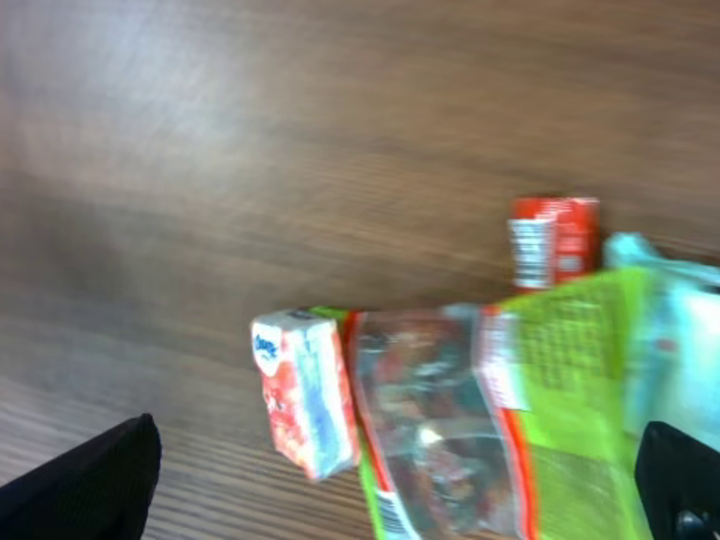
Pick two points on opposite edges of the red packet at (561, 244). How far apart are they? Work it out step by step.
True size ≈ 4.0 cm
Edges: (512, 244), (595, 244)
Size in pixels = 595 − 512 = 83 px
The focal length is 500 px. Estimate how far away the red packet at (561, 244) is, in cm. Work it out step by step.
Distance from the camera = focal length × true size / size in pixels = 500 × 4.0 / 83 = 24.1 cm
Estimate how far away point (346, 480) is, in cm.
28.8
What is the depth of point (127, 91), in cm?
27.0
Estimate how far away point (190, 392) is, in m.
0.293
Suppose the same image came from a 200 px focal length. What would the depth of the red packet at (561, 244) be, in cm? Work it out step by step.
Distance from the camera = focal length × true size / size in pixels = 200 × 4.0 / 83 = 9.6 cm
